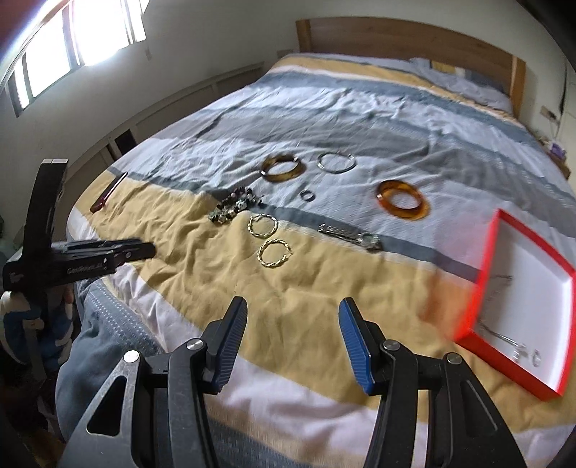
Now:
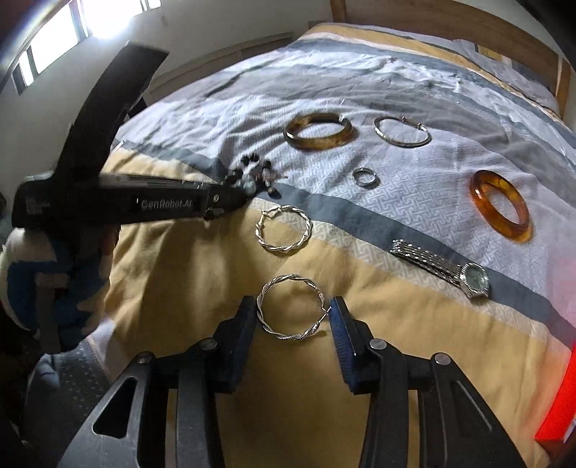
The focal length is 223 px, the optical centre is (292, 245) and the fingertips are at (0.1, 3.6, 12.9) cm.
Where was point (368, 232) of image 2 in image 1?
[307, 222]
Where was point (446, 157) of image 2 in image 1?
[362, 176]
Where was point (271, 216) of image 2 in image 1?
[256, 220]
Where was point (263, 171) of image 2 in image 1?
[248, 196]
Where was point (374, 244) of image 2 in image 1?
[310, 227]
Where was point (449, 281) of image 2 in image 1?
[353, 242]
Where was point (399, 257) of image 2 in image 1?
[323, 233]
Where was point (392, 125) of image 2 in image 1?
[330, 158]
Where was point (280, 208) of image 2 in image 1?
[260, 215]
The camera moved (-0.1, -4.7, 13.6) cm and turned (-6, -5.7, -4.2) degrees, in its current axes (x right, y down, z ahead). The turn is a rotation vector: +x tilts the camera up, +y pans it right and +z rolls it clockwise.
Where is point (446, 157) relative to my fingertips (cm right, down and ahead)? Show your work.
In image 1: (362, 176)
Lens distortion: too large to triangulate
Depth ≈ 17.4 cm
Right of the camera ≈ 15.6 cm
Down from the camera ≈ -9.0 cm
Offset = (right, down, depth) − fingertips = (15.6, -9.0, 17.4) − (0.1, 3.6, 12.9) = (15.5, -12.6, 4.5) cm
Between the fingers? no
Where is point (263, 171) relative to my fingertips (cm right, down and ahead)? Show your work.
In image 1: (248, 196)
Lens distortion: too large to triangulate
Depth ≈ 19.7 cm
Right of the camera ≈ -2.7 cm
Down from the camera ≈ -6.8 cm
Offset = (right, down, depth) − fingertips = (-2.7, -6.8, 19.7) − (0.1, 3.6, 12.9) = (-2.8, -10.4, 6.8) cm
Between the fingers? no
